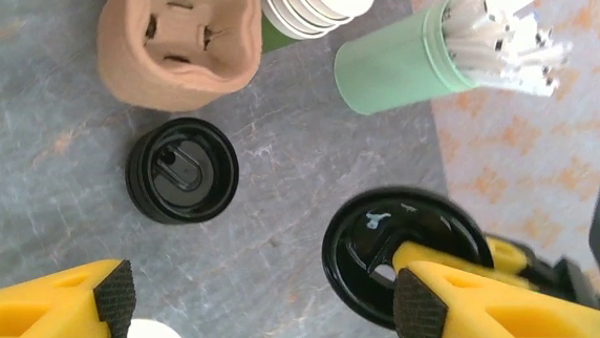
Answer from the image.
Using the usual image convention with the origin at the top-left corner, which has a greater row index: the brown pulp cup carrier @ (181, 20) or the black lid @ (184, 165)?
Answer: The black lid
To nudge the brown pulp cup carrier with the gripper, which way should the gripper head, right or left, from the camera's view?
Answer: Left
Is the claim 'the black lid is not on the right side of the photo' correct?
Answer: Yes
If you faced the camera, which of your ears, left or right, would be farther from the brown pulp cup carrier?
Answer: Left
